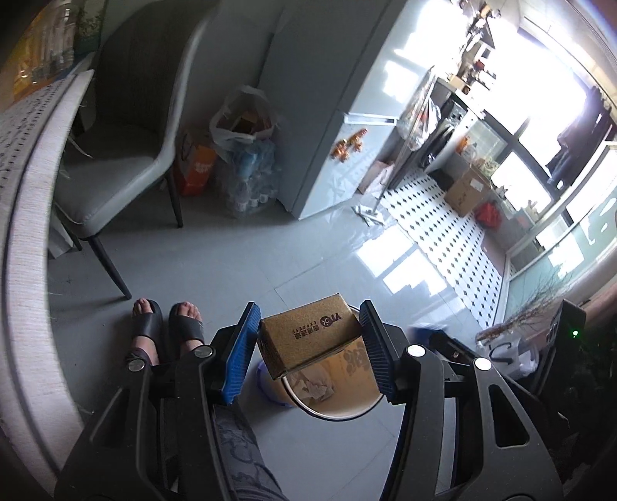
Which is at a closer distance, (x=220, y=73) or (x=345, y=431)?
(x=345, y=431)

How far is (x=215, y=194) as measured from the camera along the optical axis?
3.485 feet

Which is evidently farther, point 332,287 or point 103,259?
point 332,287

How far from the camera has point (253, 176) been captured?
0.91 meters

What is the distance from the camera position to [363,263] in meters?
1.15

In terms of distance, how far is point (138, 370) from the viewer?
5.5 centimetres

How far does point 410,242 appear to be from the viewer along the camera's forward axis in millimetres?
1397

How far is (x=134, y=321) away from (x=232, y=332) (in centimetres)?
73.1

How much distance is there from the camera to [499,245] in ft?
6.86

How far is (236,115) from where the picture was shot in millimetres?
868

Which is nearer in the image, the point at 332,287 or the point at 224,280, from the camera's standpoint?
the point at 224,280

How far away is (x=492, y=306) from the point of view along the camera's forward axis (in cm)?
137.3

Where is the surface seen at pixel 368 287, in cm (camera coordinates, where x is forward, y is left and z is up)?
(107.4, -28.5, -18.8)

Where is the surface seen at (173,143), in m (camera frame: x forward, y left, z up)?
(0.541, 0.374, 0.289)

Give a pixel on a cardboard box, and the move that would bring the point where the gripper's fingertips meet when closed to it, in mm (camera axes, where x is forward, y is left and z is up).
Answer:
[310,339], offset (-33, -1, -5)

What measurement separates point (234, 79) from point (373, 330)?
113.3cm

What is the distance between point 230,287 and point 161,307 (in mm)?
273

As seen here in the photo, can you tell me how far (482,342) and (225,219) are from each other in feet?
5.27
